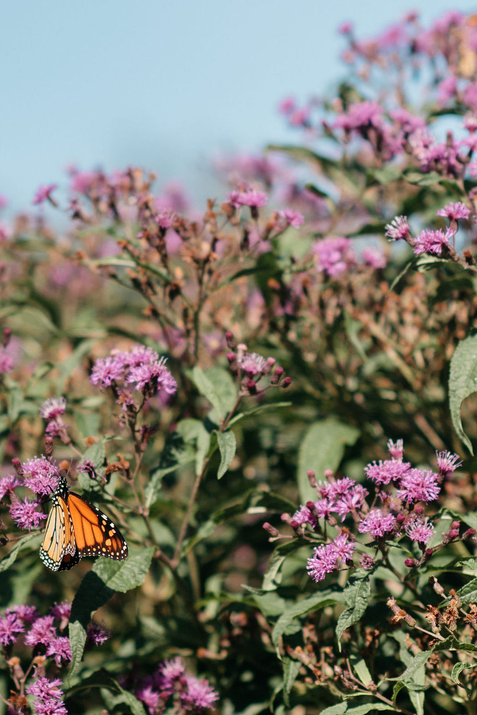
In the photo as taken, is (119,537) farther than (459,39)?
No

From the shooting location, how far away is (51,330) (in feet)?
13.1

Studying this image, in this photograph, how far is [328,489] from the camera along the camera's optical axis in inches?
113

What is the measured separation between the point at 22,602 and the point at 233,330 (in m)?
1.03

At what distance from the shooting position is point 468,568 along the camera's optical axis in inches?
106

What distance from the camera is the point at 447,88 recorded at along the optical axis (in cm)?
402

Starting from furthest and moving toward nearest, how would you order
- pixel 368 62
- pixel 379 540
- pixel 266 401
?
pixel 368 62 → pixel 266 401 → pixel 379 540

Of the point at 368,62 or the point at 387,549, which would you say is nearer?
the point at 387,549

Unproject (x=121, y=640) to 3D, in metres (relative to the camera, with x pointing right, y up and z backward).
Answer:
(-0.37, -0.89, -3.65)

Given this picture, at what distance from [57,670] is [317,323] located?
1.34 metres

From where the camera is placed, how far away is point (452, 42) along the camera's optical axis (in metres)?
4.37

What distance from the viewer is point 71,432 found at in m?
3.45

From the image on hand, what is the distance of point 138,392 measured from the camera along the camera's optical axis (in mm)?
3118

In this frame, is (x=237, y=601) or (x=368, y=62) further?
(x=368, y=62)

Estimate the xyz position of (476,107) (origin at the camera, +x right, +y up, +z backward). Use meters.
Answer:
(0.81, 0.85, -3.88)

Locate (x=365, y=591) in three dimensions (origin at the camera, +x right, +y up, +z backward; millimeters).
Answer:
(290, -533, -2686)

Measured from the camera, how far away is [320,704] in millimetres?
3254

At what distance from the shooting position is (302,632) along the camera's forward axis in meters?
2.98

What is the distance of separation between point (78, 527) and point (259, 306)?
4.39 ft

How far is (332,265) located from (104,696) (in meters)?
1.39

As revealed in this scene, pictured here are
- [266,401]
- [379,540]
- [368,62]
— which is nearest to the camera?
[379,540]

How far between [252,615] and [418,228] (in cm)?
139

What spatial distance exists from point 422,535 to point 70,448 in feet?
3.67
